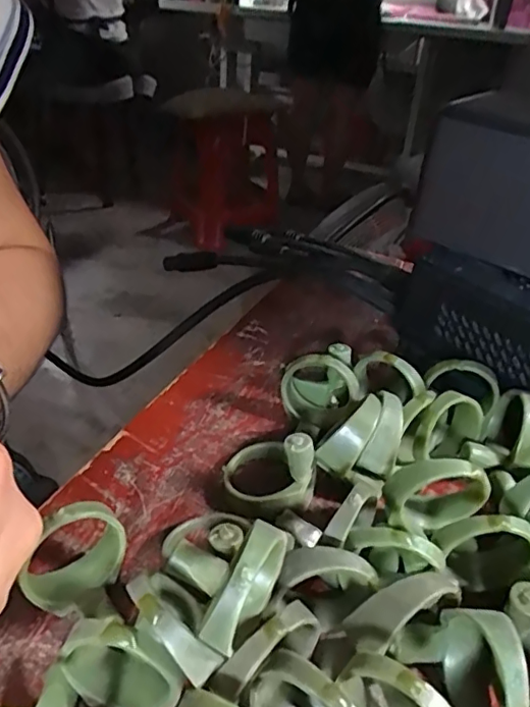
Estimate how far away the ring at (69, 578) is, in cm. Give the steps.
Edge pixels: (101, 502), (49, 613)
Real size ≈ 3.0 cm
Size in pixels = √((101 - 49)² + (613 - 502)²) = 123 px
Focal length ≈ 570 px
Distance = focal length × real size / size in pixels = 570 × 3.0 / 123 = 13.9 cm
